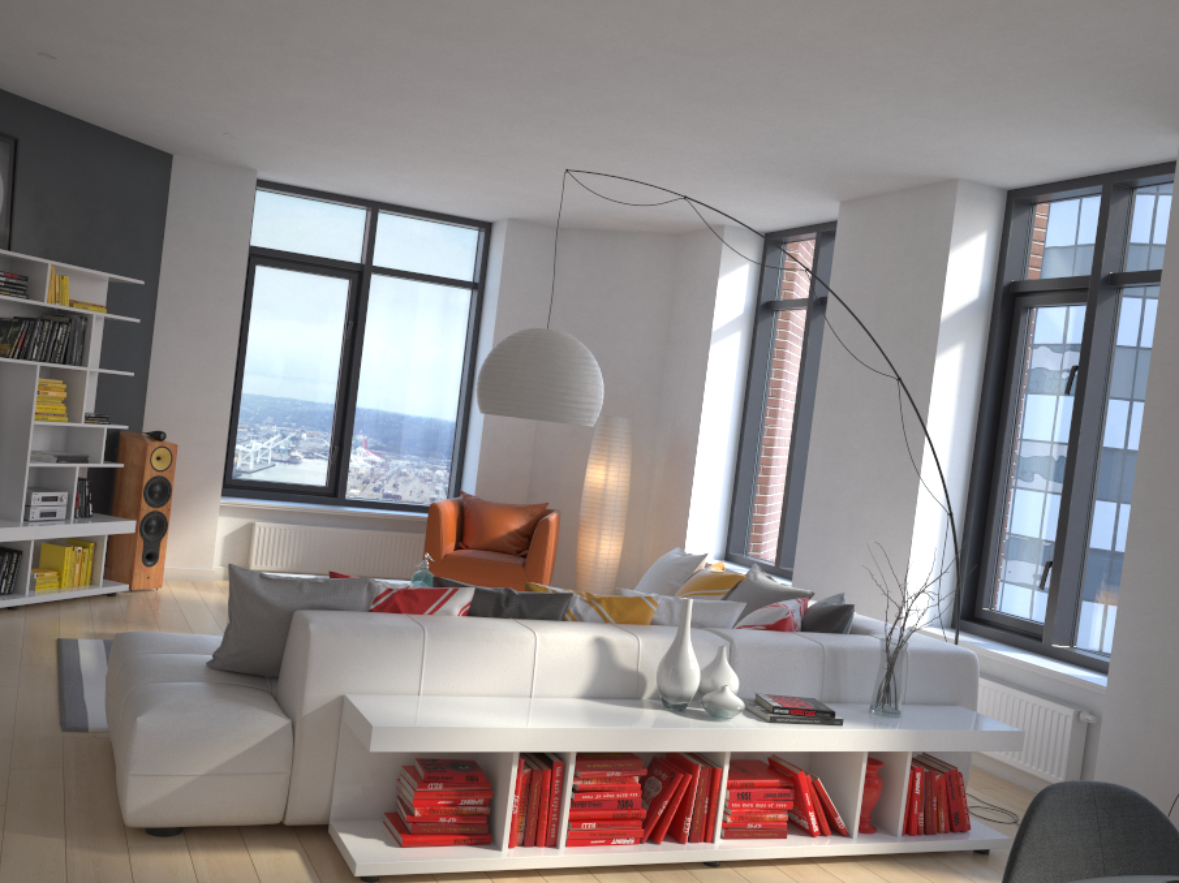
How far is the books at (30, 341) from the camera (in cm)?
680.7
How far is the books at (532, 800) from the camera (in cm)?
386.3
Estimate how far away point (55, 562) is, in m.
7.154
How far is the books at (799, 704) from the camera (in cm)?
422.4
